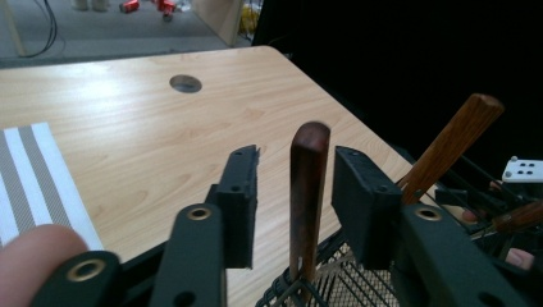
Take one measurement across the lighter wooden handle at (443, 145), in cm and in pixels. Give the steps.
True size ≈ 1.5 cm
Edge pixels: (436, 138), (458, 158)
Size in the image = √((458 - 436)² + (158 - 138)²) = 30 px
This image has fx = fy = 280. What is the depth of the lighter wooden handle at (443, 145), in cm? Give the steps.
Depth = focal length · true size / size in the image = 280 · 1.5 / 30 = 14.0 cm
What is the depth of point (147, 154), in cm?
32.2
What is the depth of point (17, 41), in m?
1.360
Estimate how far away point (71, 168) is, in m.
0.283
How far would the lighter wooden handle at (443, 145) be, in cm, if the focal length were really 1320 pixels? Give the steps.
Depth = focal length · true size / size in the image = 1320 · 1.5 / 30 = 66.0 cm
